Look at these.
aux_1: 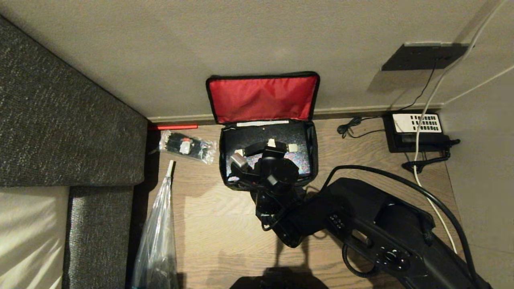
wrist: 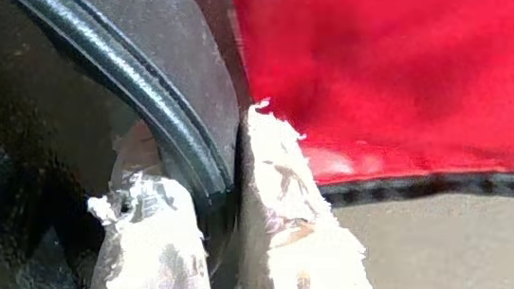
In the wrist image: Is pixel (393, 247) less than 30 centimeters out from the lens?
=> no
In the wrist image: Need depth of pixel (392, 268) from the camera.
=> Its depth is about 41.6 centimeters.
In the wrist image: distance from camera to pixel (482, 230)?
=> Depth: 36.5 centimeters.
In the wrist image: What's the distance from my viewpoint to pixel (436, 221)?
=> Roughly 37.2 centimeters.
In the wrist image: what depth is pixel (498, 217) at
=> Roughly 35.4 centimeters from the viewpoint.
